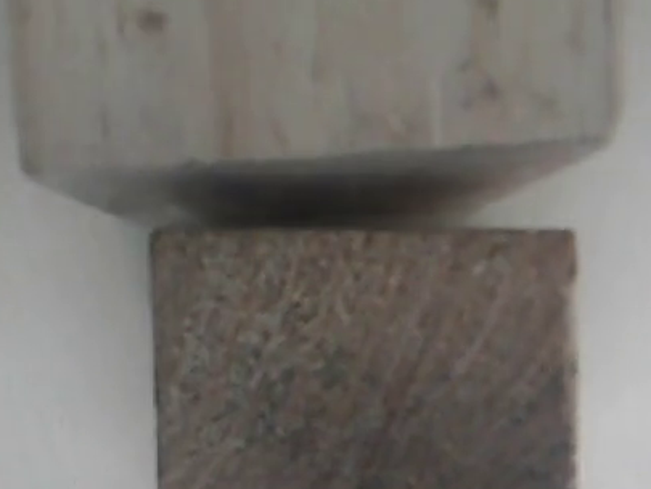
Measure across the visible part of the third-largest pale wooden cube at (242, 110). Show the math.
Real size ≈ 5.3 cm
Endpoints: (20, 110), (614, 110)
Size in pixels = 614 - 20 = 594 px
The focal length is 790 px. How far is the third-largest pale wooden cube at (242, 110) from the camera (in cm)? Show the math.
Depth = focal length * real size / size in pixels = 790 * 5.3 / 594 = 7.0 cm
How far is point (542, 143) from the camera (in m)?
0.074
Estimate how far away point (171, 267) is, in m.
0.083
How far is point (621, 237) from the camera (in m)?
0.135
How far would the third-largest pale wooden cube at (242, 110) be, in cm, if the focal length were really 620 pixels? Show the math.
Depth = focal length * real size / size in pixels = 620 * 5.3 / 594 = 5.5 cm
